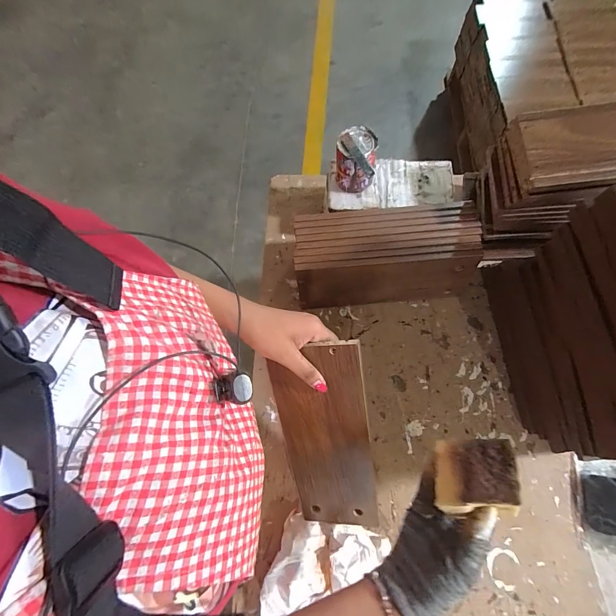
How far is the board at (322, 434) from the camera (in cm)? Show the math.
Edges: (311, 344), (332, 523)
Actual size ≈ 23.8 cm
Size in the image = √((332 - 311)² + (523 - 344)²) = 180 px
Focal length ≈ 310 px
Distance from the camera = focal length · actual size / size in the image = 310 · 23.8 / 180 = 41.0 cm
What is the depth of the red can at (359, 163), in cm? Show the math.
Edges: (358, 126), (354, 193)
Actual size ≈ 11.1 cm
Size in the image = √((358 - 354)² + (193 - 126)²) = 67 px
Distance from the camera = focal length · actual size / size in the image = 310 · 11.1 / 67 = 51.4 cm
